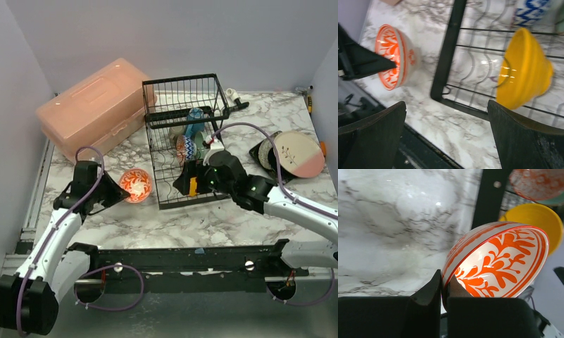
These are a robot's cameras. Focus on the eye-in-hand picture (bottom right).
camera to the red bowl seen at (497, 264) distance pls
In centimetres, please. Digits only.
17.5
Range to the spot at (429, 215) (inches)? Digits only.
8.3
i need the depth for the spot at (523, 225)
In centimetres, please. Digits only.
10.7
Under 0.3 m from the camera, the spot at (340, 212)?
Yes
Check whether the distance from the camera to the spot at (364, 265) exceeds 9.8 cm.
Yes
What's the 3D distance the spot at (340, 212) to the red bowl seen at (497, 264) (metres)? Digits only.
0.186
